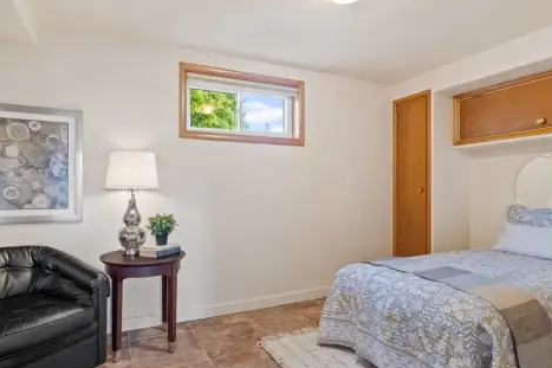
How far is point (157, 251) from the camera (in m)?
2.439
